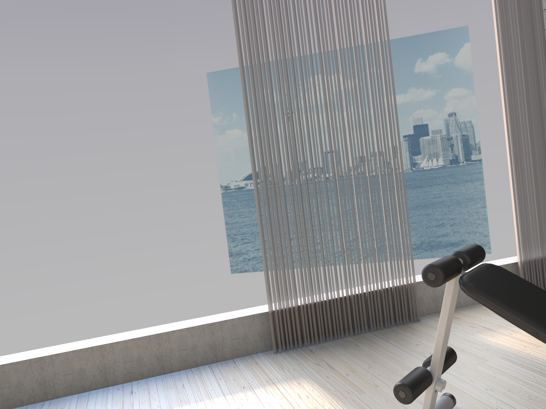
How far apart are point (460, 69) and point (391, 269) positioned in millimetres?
30630

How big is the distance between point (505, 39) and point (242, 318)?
285cm

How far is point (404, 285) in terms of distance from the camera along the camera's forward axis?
3.33 meters

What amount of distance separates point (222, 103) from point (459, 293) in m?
31.8

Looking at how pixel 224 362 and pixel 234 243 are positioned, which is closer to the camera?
pixel 224 362

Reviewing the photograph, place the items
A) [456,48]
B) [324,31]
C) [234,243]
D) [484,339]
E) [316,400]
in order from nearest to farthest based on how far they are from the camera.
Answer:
1. [316,400]
2. [484,339]
3. [324,31]
4. [456,48]
5. [234,243]

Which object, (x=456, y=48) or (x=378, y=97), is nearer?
(x=378, y=97)

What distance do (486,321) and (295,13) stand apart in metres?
2.43

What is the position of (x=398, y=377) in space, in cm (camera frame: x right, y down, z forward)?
(66, 91, 249)

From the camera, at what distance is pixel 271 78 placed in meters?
3.08

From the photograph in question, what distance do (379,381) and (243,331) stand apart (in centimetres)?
96

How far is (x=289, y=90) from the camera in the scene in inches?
122

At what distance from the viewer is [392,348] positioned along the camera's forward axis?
2.92m

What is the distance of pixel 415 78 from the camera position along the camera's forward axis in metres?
31.0

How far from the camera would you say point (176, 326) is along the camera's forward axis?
303 centimetres

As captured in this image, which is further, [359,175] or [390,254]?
[359,175]

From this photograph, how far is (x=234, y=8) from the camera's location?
117 inches

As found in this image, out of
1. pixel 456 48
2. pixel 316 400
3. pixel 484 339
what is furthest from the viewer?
pixel 456 48

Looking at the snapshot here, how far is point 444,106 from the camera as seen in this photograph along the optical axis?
101 ft

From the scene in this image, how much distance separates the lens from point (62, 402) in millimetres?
2690

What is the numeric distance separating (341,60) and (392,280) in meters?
1.56

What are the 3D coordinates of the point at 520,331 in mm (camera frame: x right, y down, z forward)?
(1542, 792, 2944)

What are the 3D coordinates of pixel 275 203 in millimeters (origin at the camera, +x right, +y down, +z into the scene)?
(19, -5, 3064)
